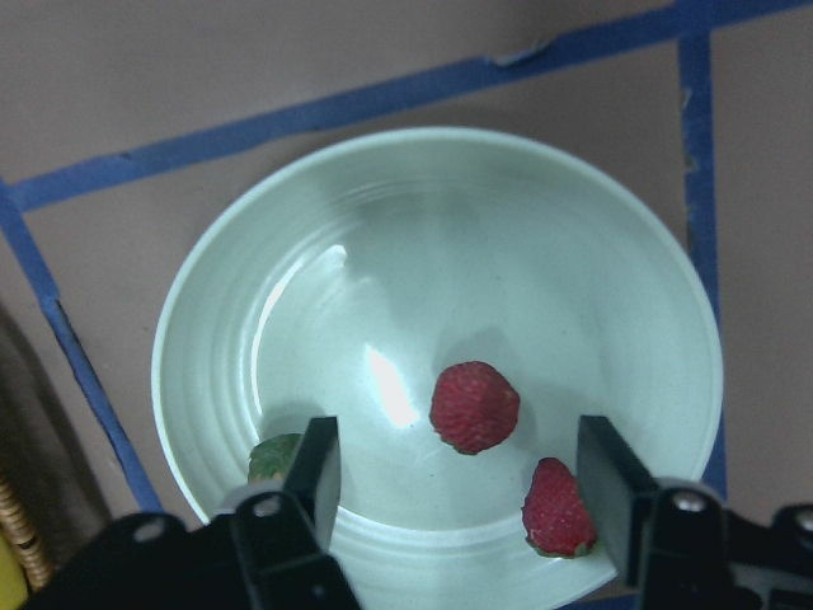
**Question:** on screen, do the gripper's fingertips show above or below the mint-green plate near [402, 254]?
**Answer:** The gripper's fingertips appear below the mint-green plate near [402, 254] in the image.

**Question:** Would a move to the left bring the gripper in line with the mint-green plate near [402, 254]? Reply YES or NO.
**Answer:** YES.

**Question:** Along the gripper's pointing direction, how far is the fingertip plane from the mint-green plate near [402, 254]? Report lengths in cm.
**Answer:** The mint-green plate near [402, 254] is 5.5 centimeters ahead.

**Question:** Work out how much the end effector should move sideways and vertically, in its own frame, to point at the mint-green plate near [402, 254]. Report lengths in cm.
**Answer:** It's 1.8 centimeters left and 4.5 centimeters up in the gripper's frame.

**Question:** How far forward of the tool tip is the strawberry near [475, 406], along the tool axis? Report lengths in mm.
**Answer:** Close to 54 millimeters.

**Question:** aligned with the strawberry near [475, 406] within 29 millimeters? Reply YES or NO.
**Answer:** YES.

